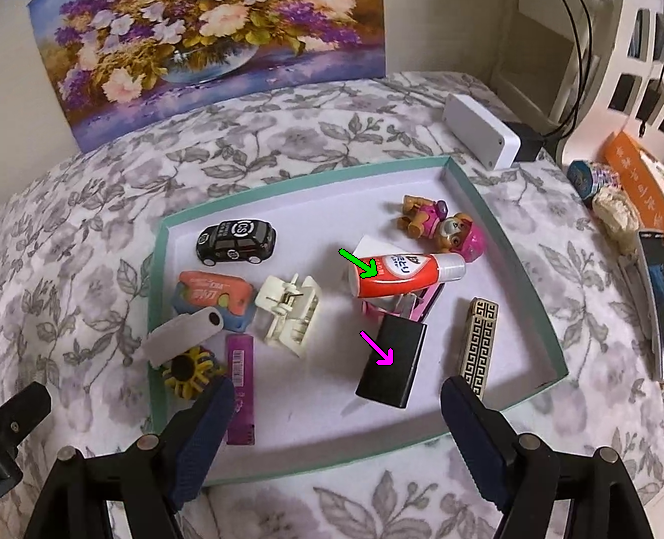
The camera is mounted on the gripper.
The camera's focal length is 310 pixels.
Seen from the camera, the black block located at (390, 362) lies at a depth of 16 cm.
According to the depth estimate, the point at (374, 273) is 17 cm from the camera.
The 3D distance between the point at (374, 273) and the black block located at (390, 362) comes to 5 cm.
